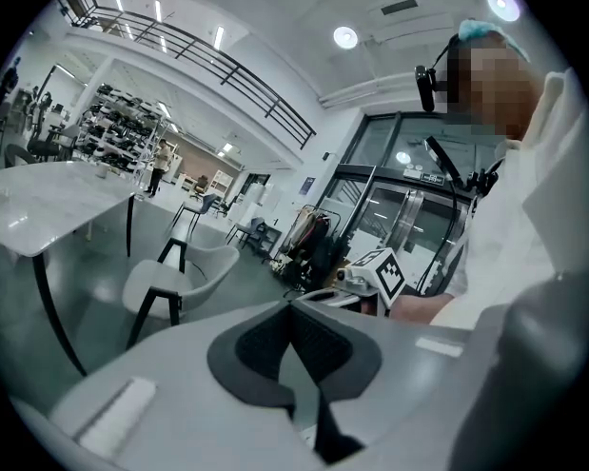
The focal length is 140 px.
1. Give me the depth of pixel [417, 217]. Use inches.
Approximately 64.0 in.
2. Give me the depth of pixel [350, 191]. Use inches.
Approximately 104.8 in.
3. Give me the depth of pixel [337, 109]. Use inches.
Approximately 125.5 in.
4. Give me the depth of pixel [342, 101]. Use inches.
Approximately 112.2 in.
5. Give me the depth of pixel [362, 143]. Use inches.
Approximately 113.3 in.
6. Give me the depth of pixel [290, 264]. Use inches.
Approximately 96.6 in.
